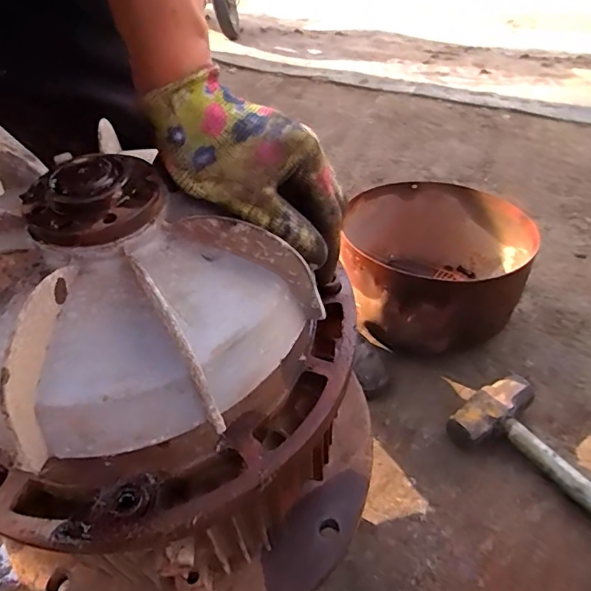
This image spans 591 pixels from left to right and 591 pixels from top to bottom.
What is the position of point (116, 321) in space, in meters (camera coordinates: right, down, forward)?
(-0.096, 0.014, 0.264)

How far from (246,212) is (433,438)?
0.542 meters

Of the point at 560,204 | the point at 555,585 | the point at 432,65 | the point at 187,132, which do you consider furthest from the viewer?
the point at 432,65

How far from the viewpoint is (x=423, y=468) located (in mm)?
673

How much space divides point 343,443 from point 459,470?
0.254m

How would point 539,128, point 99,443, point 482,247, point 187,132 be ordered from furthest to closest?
point 539,128, point 482,247, point 187,132, point 99,443

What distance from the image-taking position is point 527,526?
606 mm

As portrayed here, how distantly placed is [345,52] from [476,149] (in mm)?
1189

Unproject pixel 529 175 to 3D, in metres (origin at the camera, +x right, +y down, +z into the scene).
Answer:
(0.621, -0.317, 1.310)

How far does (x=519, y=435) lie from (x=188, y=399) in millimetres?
555

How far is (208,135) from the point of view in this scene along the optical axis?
28.3 centimetres

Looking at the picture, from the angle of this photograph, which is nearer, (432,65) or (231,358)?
(231,358)

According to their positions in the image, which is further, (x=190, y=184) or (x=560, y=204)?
(x=560, y=204)

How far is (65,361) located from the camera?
0.836 ft

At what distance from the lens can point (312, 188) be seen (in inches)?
12.14

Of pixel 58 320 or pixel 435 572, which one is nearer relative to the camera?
pixel 58 320

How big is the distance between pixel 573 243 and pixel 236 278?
1017mm

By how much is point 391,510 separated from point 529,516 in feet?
0.558

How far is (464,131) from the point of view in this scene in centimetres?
155.1

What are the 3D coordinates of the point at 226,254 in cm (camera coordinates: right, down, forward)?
(-4.1, -2.4, 29.2)

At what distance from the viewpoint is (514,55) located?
79.95 inches

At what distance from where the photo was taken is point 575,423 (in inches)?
28.15

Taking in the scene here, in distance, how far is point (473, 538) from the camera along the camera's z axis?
0.597 metres
